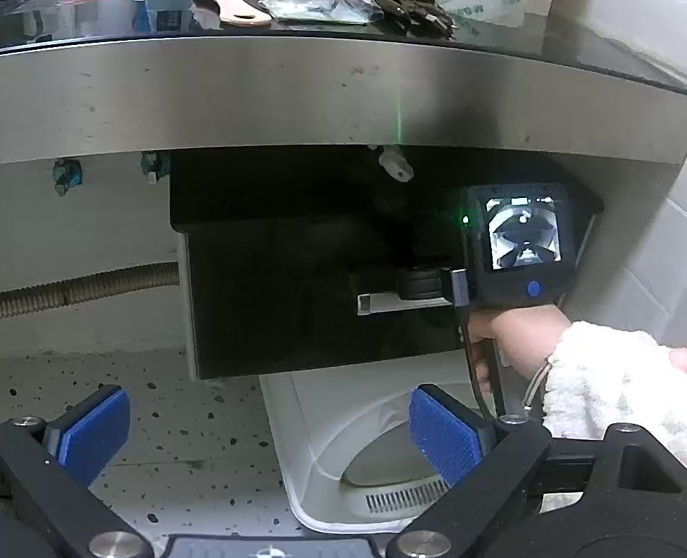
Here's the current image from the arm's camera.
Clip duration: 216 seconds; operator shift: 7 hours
Find the distance between the spot located at (342, 453) and the drain hose located at (46, 295). In millimeters, please.
It comes to 458 millimetres.
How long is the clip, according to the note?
The clip is 216 seconds long.
For the log: distance between the glossy black drawer located at (273, 300) and the steel-edged counter located at (201, 95) in millimeters?
Just about 235 millimetres.
1000 millimetres — is the glossy black drawer located at (273, 300) closer than that to the camera? Reply YES or NO.
YES
For the drain hose located at (46, 295) and pixel (174, 363), whose distance to the camera is larger?
Pixel (174, 363) is the more distant one.
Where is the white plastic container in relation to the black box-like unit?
The white plastic container is under the black box-like unit.
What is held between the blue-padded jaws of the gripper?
Nothing
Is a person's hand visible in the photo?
Yes, a person's hand is visible.
